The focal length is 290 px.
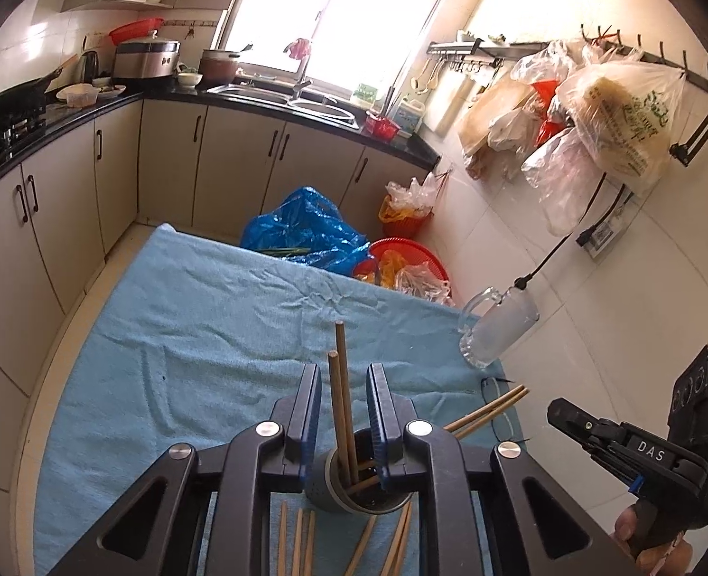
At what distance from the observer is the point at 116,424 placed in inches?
8.08

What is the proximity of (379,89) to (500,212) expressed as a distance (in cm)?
119.2

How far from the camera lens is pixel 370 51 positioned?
132.1cm

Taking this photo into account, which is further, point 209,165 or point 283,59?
point 283,59

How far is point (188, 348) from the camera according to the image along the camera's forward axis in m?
0.311

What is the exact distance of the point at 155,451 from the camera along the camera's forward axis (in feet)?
0.692

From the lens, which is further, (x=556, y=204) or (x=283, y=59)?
(x=283, y=59)

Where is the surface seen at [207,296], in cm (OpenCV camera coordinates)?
(-20.7, 1.1, 37.7)

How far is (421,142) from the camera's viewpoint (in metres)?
1.419

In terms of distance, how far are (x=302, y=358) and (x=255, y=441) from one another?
1.018 ft

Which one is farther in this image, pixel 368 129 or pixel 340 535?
pixel 368 129

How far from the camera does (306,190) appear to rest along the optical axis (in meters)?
0.835

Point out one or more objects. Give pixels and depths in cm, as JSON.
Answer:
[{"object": "blue plastic bag", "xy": [304, 232], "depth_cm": 79.9}, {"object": "blue towel", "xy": [181, 337], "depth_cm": 31.7}, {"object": "grey perforated utensil holder", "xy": [342, 491], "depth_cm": 19.0}]

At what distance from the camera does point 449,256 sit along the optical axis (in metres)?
1.030

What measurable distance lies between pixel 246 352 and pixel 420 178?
4.010ft

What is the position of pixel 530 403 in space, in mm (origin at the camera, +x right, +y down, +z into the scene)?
(416, 266, 555)

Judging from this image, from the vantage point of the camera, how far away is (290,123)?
108.8cm

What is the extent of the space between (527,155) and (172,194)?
1.534m
